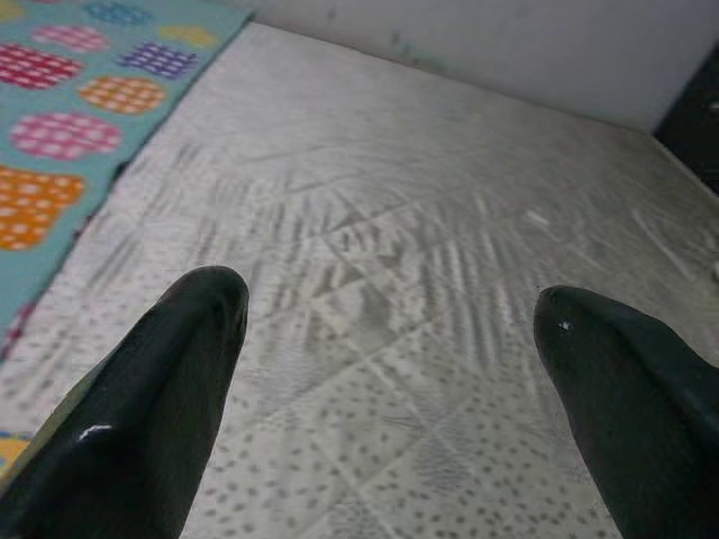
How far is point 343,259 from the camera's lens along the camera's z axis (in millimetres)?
600

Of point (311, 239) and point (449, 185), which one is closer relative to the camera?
point (311, 239)

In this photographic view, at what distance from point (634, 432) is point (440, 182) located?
0.788 meters

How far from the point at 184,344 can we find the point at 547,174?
1033 millimetres

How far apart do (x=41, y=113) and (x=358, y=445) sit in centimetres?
65.4

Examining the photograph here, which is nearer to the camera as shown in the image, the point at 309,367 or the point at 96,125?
the point at 309,367

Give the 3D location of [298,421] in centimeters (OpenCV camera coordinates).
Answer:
(-5.8, 14.0, 41.8)

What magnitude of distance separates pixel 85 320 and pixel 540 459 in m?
0.468

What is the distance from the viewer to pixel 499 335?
0.571 metres

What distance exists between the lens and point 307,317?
0.513 meters

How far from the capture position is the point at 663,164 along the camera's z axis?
4.063ft

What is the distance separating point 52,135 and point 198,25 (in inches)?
23.02

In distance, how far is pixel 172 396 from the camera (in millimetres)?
65

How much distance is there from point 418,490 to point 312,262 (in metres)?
0.296

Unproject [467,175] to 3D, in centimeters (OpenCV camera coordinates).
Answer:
(20.4, -17.9, 87.7)

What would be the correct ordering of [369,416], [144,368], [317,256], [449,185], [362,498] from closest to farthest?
[144,368] → [362,498] → [369,416] → [317,256] → [449,185]

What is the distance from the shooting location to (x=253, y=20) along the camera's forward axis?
48.66 inches

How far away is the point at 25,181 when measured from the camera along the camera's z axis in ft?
1.820

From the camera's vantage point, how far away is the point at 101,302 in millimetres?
460

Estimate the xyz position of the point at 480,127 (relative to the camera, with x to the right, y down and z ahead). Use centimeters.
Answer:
(28.3, -33.8, 108.6)

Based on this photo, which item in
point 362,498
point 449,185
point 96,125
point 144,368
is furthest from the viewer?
point 449,185

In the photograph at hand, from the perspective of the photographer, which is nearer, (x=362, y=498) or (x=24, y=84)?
(x=362, y=498)

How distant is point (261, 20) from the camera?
125.5 centimetres
